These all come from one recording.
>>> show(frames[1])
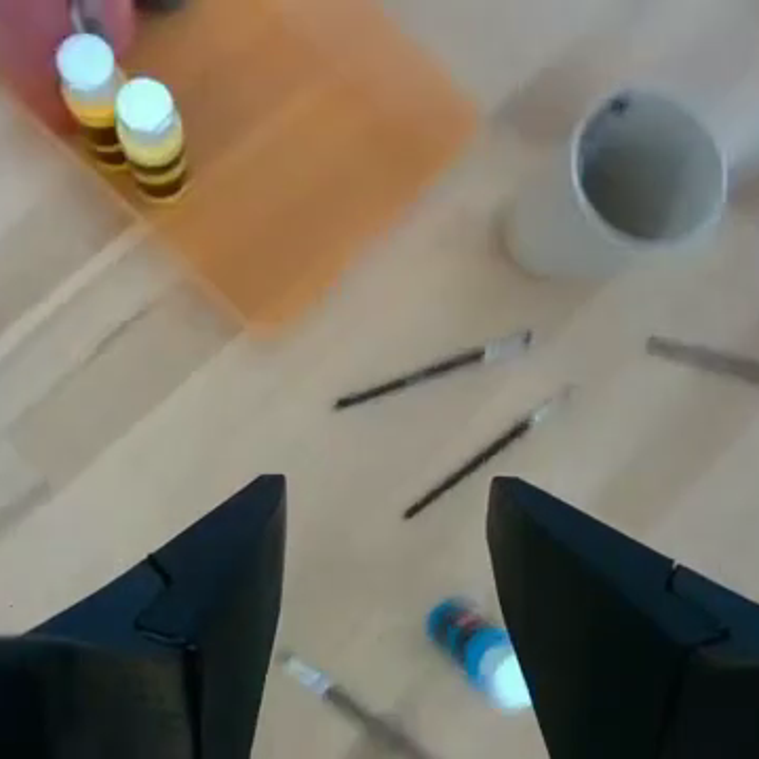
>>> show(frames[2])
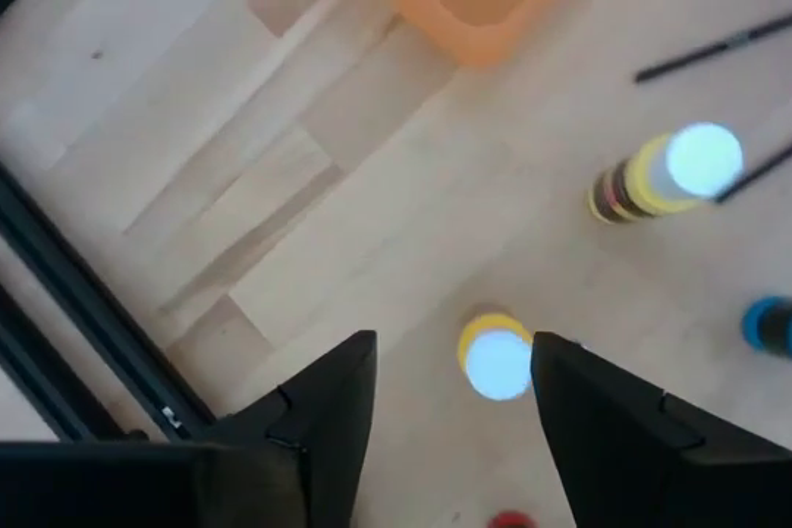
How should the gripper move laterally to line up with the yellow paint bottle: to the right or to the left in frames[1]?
Left
